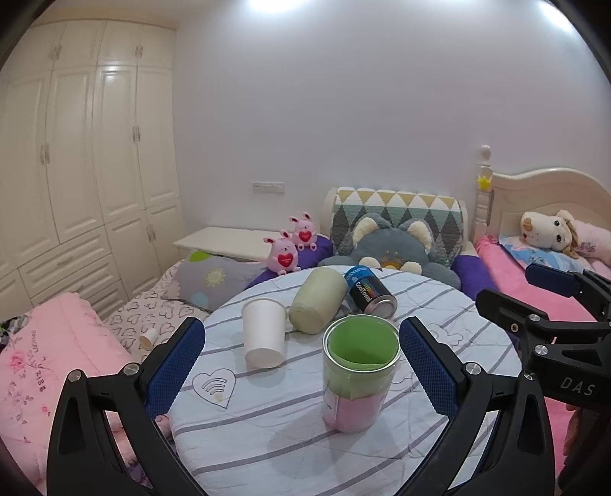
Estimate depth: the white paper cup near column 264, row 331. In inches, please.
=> Roughly 11.9 inches
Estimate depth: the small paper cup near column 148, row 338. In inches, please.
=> Roughly 33.1 inches
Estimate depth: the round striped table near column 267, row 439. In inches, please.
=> Roughly 7.7 inches
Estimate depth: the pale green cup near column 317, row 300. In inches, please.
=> Roughly 14.2 inches
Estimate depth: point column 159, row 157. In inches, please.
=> Roughly 62.5 inches
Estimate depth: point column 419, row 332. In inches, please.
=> Roughly 3.6 inches
